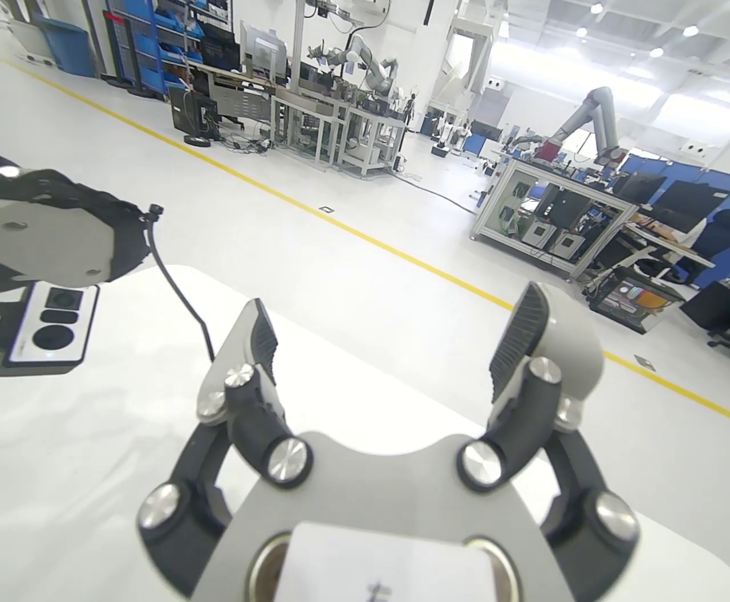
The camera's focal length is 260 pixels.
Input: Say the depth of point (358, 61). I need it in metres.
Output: 3.041 m.
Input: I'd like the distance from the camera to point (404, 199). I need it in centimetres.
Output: 356.9 cm.
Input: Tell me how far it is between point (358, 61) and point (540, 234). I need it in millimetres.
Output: 2958 mm.
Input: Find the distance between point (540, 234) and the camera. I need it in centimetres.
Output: 282.7 cm.
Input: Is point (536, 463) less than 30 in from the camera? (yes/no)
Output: Yes.
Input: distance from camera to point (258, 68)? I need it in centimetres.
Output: 341.8 cm.
